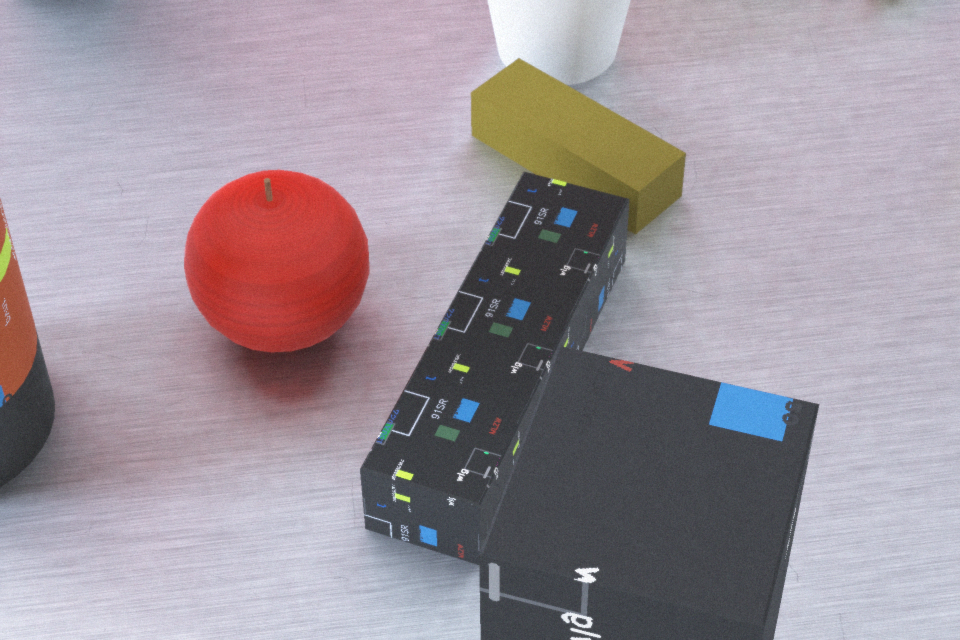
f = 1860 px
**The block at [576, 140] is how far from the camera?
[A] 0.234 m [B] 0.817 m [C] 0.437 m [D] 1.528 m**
B

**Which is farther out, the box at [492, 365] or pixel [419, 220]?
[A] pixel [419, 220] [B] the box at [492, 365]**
A

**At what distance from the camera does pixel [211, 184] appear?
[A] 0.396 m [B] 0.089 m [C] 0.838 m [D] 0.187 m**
C

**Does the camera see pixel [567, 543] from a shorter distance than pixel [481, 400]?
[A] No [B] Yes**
B

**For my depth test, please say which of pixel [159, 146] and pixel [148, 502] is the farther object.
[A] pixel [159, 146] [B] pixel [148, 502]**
A

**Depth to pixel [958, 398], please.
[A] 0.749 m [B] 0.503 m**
A

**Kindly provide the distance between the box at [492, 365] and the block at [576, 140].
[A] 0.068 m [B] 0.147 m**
B

